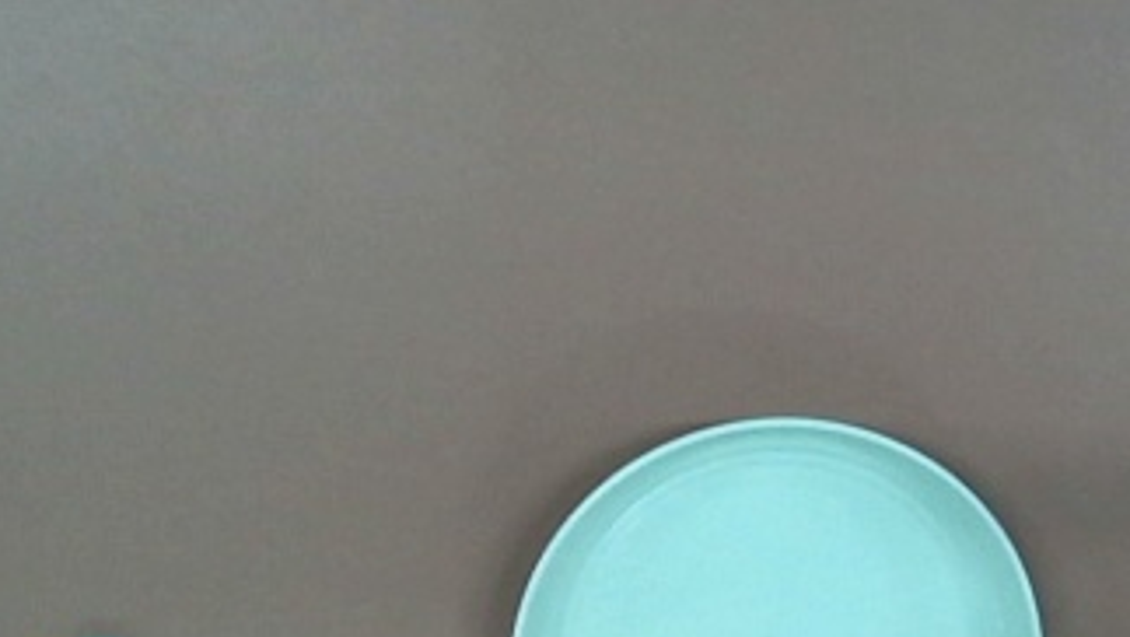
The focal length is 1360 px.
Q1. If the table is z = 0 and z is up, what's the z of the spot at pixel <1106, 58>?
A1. 0.0 inches

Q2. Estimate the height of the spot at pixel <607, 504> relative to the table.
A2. 0.7 inches

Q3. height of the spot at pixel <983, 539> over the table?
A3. 0.7 inches

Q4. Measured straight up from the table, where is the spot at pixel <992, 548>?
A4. 0.8 inches

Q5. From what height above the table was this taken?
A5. 19.7 inches

